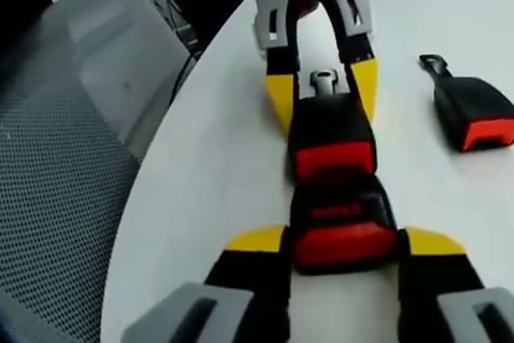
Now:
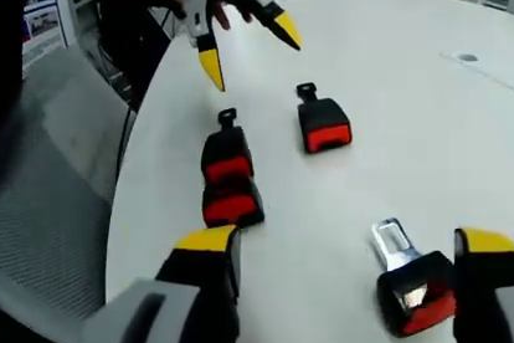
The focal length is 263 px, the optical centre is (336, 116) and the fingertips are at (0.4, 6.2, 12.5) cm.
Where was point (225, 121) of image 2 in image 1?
[322, 85]
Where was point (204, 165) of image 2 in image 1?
[293, 146]
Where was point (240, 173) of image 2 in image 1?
[359, 166]
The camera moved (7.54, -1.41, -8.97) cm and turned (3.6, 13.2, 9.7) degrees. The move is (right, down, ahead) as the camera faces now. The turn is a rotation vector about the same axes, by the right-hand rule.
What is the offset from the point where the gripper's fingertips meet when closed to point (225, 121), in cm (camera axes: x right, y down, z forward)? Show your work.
Match in image 1: (322, 85)
Lens distortion: too large to triangulate
Estimated depth ≈ 32.8 cm
Right of the camera ≈ -14.8 cm
Down from the camera ≈ 0.6 cm
From the fingertips = (right, down, depth) − fingertips = (-14.8, 0.6, 32.8) − (0.4, 6.2, 12.5) = (-15.2, -5.6, 20.3) cm
Between the fingers? no
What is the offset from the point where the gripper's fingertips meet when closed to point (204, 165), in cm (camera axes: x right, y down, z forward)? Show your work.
Match in image 1: (293, 146)
Lens distortion: too large to triangulate
Estimated depth ≈ 22.1 cm
Right of the camera ≈ -12.4 cm
Down from the camera ≈ 4.6 cm
From the fingertips = (right, down, depth) − fingertips = (-12.4, 4.6, 22.1) − (0.4, 6.2, 12.5) = (-12.8, -1.6, 9.6) cm
Between the fingers? no
